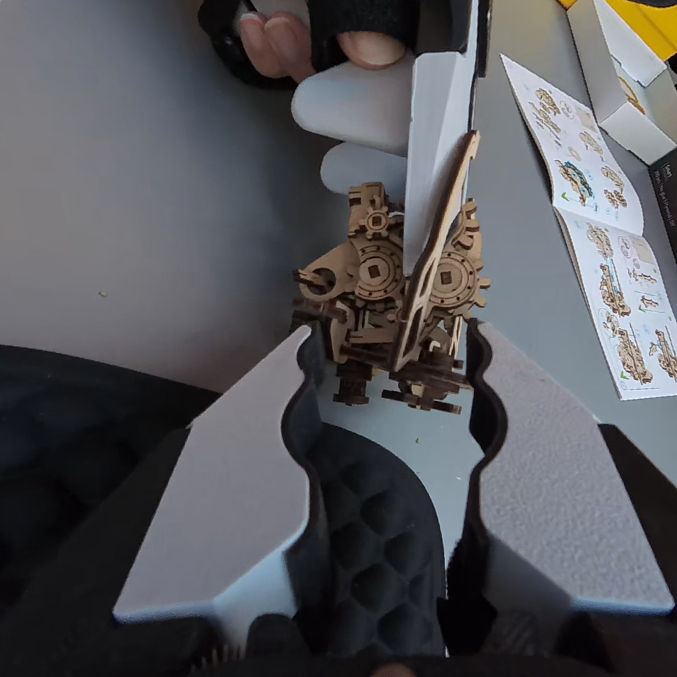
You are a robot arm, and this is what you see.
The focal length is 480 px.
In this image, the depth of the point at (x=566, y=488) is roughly seven centimetres.
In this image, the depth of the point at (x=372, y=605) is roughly fifteen centimetres.
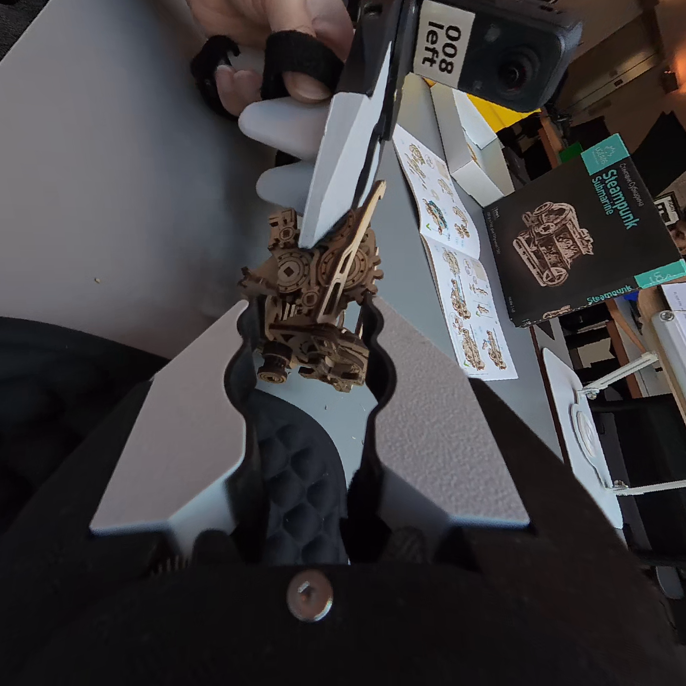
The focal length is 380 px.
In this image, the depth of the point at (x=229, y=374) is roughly nine centimetres.
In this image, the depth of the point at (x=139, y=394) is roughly nine centimetres.
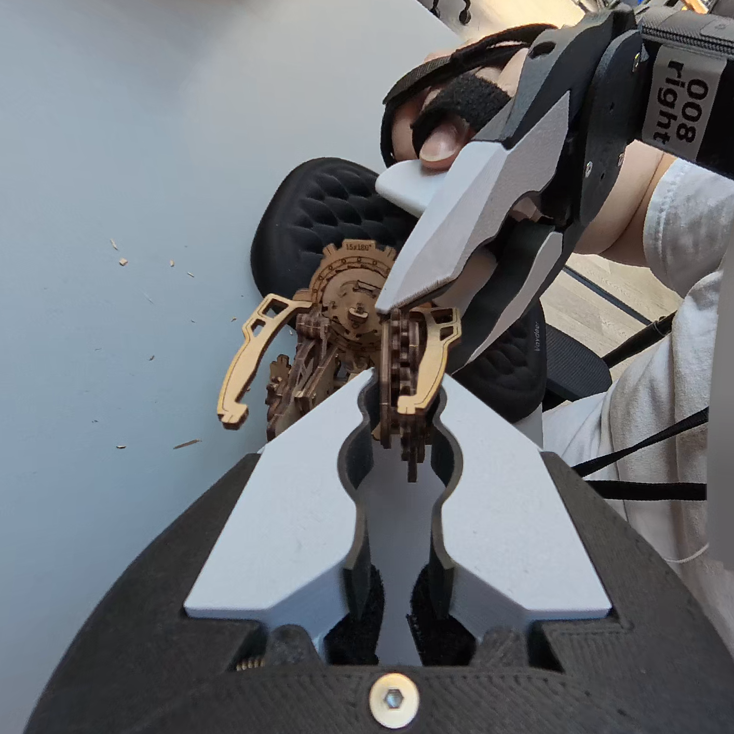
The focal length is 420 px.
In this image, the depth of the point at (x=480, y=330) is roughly eighteen centimetres.
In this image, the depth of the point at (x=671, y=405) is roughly twenty-six centimetres.
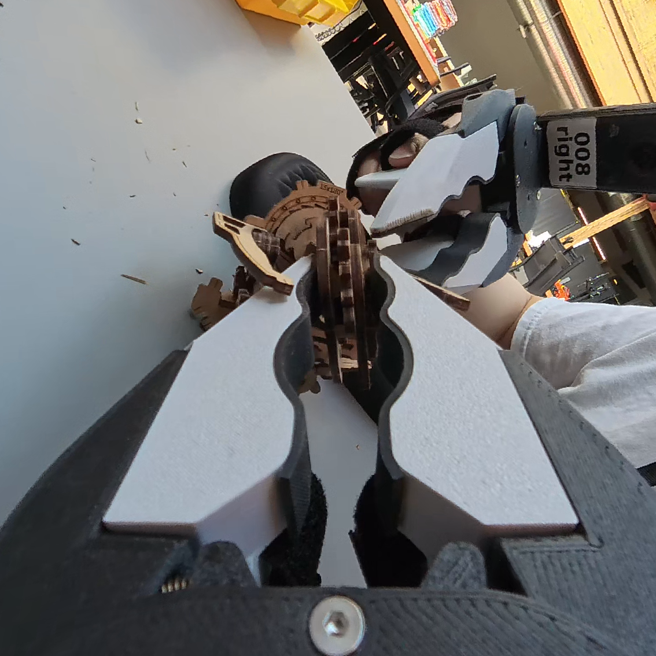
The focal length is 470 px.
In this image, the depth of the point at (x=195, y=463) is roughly seven centimetres.
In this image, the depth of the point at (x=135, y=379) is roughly fourteen centimetres.
